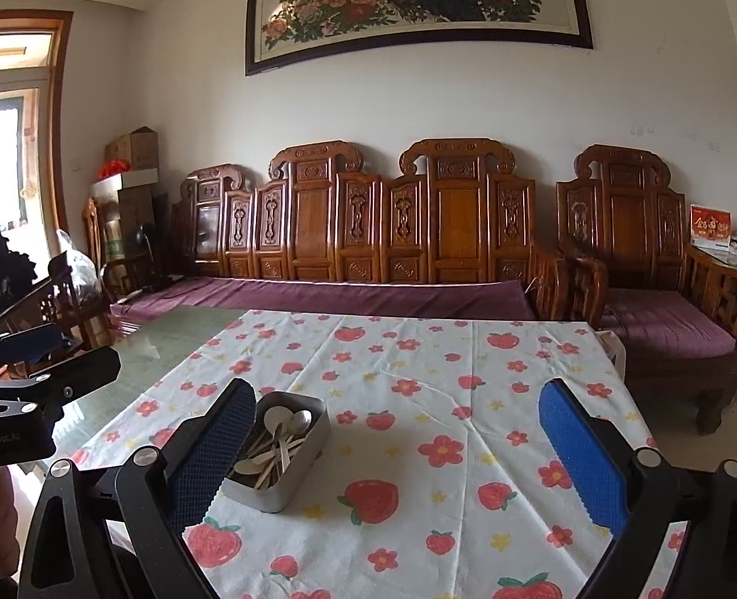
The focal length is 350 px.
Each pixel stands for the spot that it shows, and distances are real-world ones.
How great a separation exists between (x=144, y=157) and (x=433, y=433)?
237.1 cm

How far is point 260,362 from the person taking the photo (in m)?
0.787

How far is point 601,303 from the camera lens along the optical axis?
0.854 metres

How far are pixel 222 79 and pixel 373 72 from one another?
0.948 metres

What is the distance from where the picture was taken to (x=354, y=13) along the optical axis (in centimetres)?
132.0

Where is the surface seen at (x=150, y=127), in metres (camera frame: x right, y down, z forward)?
(-1.578, -1.185, 1.910)

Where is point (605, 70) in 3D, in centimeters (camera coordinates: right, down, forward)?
(108.0, -106.4, 108.6)

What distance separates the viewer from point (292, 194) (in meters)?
1.707

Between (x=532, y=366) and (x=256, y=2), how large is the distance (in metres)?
2.238

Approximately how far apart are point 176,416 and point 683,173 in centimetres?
214.4

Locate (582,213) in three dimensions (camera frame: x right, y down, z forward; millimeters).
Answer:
(940, -376, 1306)

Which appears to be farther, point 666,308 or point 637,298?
point 637,298

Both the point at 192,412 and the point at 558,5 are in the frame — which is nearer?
the point at 192,412

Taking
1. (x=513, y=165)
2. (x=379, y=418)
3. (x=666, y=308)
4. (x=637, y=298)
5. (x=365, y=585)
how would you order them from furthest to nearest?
(x=513, y=165)
(x=637, y=298)
(x=666, y=308)
(x=379, y=418)
(x=365, y=585)

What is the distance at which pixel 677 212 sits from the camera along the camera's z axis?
112.5 cm

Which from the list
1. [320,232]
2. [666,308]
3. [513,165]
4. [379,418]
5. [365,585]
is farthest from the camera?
[320,232]

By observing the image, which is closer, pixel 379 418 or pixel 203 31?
pixel 379 418

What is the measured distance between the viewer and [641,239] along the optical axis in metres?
1.213

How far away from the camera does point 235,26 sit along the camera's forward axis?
1.512 meters

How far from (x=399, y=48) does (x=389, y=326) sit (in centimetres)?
133.9

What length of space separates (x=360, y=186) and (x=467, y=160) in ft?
1.678

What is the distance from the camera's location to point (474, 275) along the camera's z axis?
1.490 meters

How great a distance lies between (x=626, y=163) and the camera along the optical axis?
117.9 cm
